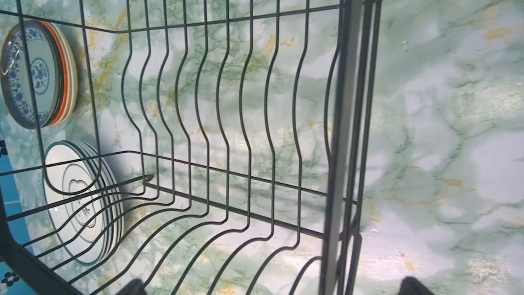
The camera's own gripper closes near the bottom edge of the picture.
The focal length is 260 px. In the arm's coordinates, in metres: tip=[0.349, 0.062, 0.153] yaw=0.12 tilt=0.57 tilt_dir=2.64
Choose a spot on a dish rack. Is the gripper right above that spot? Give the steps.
Dish rack: at (290, 188)
Where the gripper would land: (345, 188)
Offset right in the image ≈ -0.049 m
Offset up in the image ≈ -0.006 m
Image right, in the arm's axes = (cos(yaw), sin(yaw)) = (cos(0.12), sin(0.12)) = (0.993, 0.120)
Image up, in the arm's axes = (-sin(yaw), cos(yaw)) = (-0.120, 0.993)
Move = offset right × image right + offset up × image up = -0.049 × (0.993, 0.120) + (-0.006) × (-0.120, 0.993) = (-0.048, -0.012) m
New position = tip + move = (0.349, 0.062) + (-0.048, -0.012) = (0.301, 0.050) m
Distance to move = √((-0.048)² + (-0.012)²) = 0.049 m
Lined up (within 0.02 m)? 0.049 ≥ 0.02, so no
